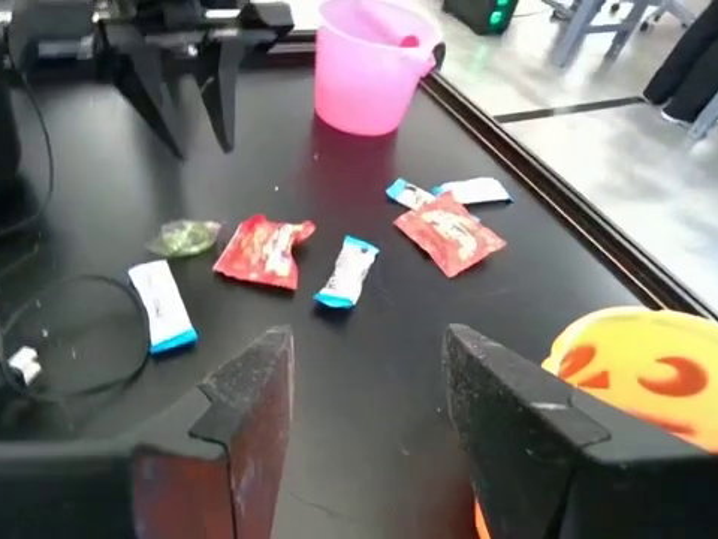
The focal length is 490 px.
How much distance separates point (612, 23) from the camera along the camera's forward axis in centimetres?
349.7

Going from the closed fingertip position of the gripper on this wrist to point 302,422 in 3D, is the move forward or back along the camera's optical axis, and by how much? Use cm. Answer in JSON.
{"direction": "forward", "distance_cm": 22.4}

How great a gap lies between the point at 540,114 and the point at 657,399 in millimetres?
2738

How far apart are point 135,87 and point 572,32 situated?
3.567 metres

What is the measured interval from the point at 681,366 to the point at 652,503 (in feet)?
0.970

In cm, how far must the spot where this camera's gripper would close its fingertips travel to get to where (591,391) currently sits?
26.2

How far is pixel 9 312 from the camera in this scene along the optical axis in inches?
13.42

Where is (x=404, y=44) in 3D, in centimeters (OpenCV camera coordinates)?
(5.7, -28.4, 61.3)

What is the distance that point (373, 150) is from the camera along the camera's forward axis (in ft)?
1.903

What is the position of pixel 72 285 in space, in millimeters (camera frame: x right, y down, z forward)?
(-227, 12, 368)

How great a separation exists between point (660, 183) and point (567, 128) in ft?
1.768

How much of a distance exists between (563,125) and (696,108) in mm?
901

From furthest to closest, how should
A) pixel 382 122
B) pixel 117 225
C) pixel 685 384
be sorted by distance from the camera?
1. pixel 382 122
2. pixel 117 225
3. pixel 685 384

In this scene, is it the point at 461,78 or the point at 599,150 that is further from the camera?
the point at 461,78

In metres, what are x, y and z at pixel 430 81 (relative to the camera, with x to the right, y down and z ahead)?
(0.103, -0.276, 0.720)

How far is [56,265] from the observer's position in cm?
37.7

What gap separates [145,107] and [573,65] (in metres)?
3.614

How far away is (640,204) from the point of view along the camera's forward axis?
7.603 ft

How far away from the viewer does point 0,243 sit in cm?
38.0

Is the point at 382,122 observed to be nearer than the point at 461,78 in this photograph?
Yes

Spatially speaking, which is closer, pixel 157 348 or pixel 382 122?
pixel 157 348

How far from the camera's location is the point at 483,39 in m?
3.341

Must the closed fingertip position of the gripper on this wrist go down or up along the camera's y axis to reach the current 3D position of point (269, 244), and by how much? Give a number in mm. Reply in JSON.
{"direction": "up", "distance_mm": 39}

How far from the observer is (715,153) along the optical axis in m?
2.852

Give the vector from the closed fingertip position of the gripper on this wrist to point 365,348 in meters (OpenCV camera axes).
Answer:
(0.002, 0.044, 0.276)

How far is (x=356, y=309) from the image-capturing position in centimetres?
41.1

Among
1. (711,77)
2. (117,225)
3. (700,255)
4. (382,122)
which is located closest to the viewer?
(117,225)
